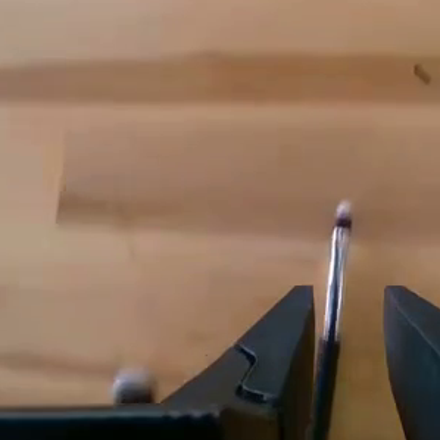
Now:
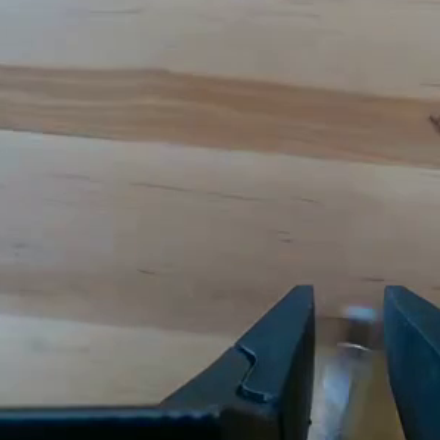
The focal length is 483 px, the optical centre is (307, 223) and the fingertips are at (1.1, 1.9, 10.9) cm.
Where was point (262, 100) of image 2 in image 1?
[287, 68]
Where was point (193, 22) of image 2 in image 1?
[233, 16]
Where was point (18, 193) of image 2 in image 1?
[117, 147]
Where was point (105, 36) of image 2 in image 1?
[171, 32]
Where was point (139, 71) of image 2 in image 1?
[197, 54]
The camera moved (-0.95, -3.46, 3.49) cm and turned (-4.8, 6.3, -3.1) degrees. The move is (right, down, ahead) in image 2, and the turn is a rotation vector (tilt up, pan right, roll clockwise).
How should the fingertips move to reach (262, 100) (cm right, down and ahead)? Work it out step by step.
Same point in image 1: (287, 68)
Lens distortion: small
With the camera's turn undone = (287, 68) rotated by (4.8, -6.3, 3.1) degrees = (242, 18)
Disparity in y = 18 - 100 = -82 px
Pixels from centre = 18 - 223 = -205 px
Depth = (focal length × move down - pixels from centre × move ahead) / disparity = (483 × (-3.46) - (-205) × 3.49) / (-82) = (-1671.18 - (-715.45)) / (-82) = -955.73 / (-82) = 11.7 cm
Right of the camera = (x - centre x) × depth / focal length = (262 - 307) × 11.7 / 483 = -1.1 cm
Down from the camera = (y - centre y) × depth / focal length = (100 - 223) × 11.7 / 483 = -3.0 cm
From the fingertips = (right, down, depth) - fingertips = (-1.1, -3.0, 11.7) - (1.1, 1.9, 10.9) = (-2.2, -4.9, 0.8) cm
Between the fingers? no
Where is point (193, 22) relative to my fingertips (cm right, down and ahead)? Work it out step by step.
Same point in image 1: (233, 16)
Lens distortion: small
With the camera's turn undone = (233, 16) rotated by (4.8, -6.3, 3.1) degrees = (186, -45)
Disparity in y = -45 - 22 = -67 px
Pixels from centre = -45 - 223 = -268 px
Depth = (focal length × move down - pixels from centre × move ahead) / disparity = (483 × (-3.46) - (-268) × 3.49) / (-67) = (-1671.18 - (-935.32)) / (-67) = -735.86 / (-67) = 11.0 cm
Right of the camera = (x - centre x) × depth / focal length = (193 - 307) × 11.0 / 483 = -2.6 cm
Down from the camera = (y - centre y) × depth / focal length = (22 - 223) × 11.0 / 483 = -4.6 cm
From the fingertips = (right, down, depth) - fingertips = (-2.6, -4.6, 11.0) - (1.1, 1.9, 10.9) = (-3.7, -6.5, 0.1) cm
Between the fingers? no
